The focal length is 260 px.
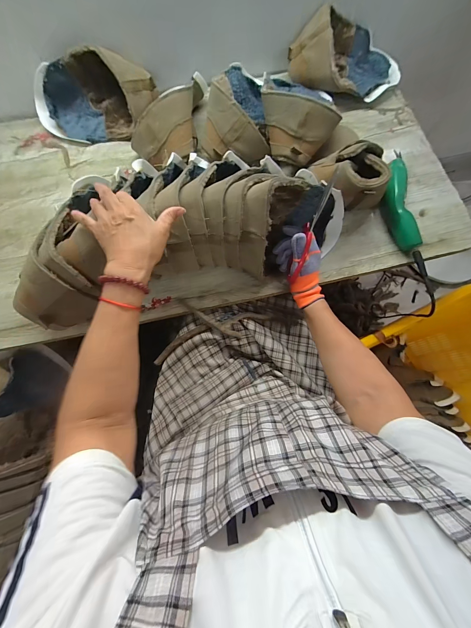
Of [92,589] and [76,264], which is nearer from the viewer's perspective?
[92,589]

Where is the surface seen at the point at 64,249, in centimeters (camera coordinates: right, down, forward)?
(-26.2, -9.9, 39.6)

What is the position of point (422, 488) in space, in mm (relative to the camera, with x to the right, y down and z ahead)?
(150, 140, 207)

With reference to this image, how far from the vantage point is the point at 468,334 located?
29.78 inches

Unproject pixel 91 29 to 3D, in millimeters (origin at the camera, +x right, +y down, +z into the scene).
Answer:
(-318, -628, 571)

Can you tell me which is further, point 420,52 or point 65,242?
point 420,52

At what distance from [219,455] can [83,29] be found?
34.80 inches

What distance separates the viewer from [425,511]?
19.1 cm

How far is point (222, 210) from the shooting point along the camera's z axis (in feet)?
1.350

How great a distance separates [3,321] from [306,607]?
2.087ft

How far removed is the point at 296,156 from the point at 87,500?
63.6cm

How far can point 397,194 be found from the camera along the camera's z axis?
20.85 inches

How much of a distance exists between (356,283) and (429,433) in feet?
2.894

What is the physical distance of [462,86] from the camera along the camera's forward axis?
49.84 inches

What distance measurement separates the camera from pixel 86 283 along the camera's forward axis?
41.3 centimetres

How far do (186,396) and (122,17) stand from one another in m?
0.829

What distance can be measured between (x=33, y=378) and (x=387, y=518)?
64.0cm

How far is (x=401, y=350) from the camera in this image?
3.123 ft

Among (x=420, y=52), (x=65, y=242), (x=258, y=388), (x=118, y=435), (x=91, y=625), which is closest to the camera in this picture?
(x=91, y=625)

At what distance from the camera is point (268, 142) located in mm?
564

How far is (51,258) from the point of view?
383 millimetres

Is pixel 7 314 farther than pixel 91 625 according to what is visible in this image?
Yes

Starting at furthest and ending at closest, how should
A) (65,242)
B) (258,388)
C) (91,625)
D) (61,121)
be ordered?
(61,121) > (258,388) > (65,242) > (91,625)
